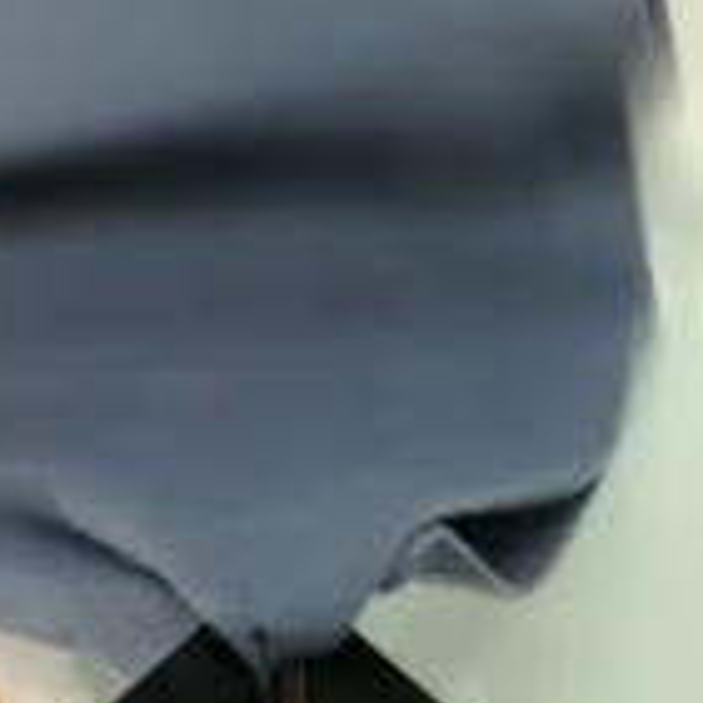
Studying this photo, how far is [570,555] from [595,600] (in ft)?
0.04

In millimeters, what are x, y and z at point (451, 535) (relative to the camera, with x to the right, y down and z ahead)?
(24, 44, 276)

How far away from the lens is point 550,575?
0.27 metres

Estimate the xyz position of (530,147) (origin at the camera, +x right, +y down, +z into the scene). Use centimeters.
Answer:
(3.8, -4.4, 25.1)

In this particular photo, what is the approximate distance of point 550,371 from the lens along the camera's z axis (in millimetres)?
259

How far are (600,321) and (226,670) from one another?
131 mm

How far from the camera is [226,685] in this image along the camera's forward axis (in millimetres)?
149

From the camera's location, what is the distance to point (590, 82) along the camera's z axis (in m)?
0.24

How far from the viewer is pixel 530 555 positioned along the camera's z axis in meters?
0.27

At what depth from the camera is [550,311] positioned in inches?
10.12

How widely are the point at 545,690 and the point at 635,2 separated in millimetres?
156

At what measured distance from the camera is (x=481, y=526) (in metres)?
0.27

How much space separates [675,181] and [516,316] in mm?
44

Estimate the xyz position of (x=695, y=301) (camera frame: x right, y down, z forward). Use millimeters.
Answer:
(70, -10, 242)

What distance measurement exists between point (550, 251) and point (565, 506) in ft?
0.19

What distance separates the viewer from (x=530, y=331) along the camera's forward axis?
259mm

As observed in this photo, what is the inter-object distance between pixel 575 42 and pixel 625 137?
2.2 cm

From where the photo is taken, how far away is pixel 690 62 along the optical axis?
232 mm
